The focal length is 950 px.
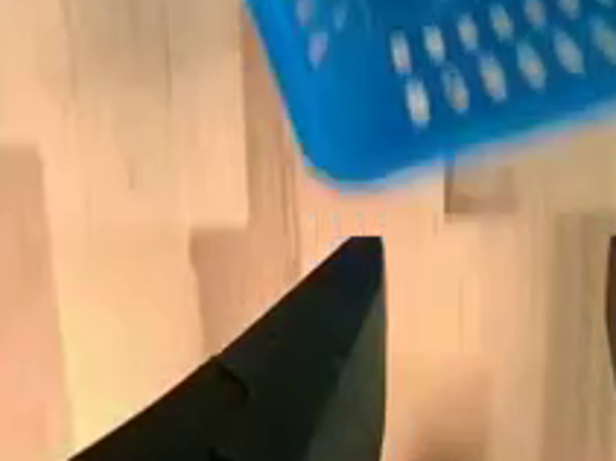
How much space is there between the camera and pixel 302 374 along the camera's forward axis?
0.248 ft

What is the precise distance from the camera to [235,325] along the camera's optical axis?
225mm

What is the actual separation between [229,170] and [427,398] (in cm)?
7.3

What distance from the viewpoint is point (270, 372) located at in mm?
76

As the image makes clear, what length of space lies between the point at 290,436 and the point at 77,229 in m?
0.159

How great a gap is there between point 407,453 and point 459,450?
13mm

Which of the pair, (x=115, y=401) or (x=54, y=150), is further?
(x=115, y=401)

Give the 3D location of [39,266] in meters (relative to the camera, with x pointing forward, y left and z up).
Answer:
(0.221, 0.058, -0.007)

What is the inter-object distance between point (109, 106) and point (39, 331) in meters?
0.055

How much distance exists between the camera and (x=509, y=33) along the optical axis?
0.543ft

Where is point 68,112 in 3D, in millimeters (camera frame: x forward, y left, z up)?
(207, 50, 26)

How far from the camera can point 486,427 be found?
9.24 inches

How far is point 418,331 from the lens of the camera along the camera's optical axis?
225 millimetres

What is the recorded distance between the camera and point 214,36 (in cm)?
20.1

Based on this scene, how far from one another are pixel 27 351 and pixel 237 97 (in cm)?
7.7

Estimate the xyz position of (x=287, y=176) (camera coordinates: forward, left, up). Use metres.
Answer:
(0.212, 0.004, 0.012)

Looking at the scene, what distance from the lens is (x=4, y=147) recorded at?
0.211 meters

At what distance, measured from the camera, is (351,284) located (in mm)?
95

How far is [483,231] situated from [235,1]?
0.248 feet
